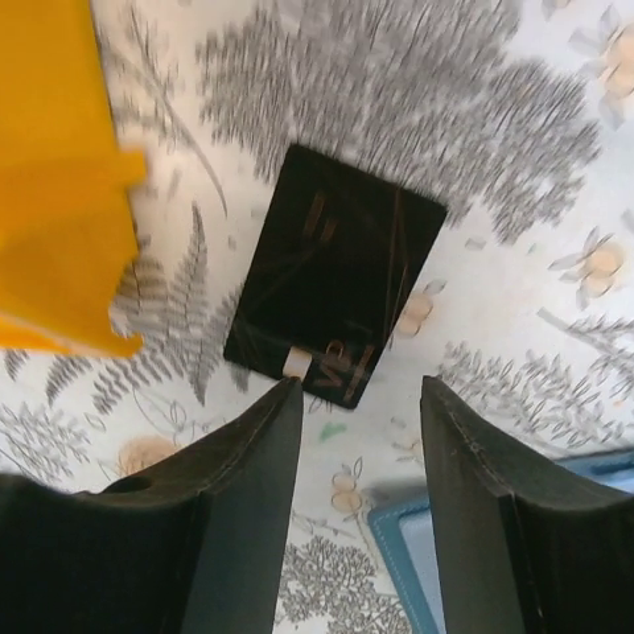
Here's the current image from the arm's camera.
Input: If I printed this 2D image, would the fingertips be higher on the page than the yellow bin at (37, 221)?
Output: No.
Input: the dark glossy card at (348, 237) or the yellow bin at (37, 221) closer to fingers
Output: It would be the dark glossy card.
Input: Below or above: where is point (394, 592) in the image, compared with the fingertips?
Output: Point (394, 592) appears below the fingertips in the image.
